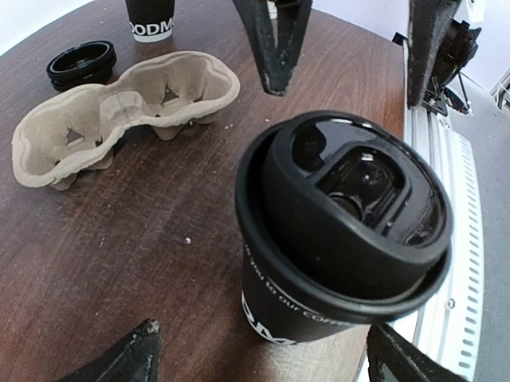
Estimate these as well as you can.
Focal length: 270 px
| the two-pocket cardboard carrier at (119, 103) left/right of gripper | left |
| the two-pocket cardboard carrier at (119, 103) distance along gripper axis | 0.145 metres |
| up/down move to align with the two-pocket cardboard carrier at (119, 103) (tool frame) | 0.080 metres up |
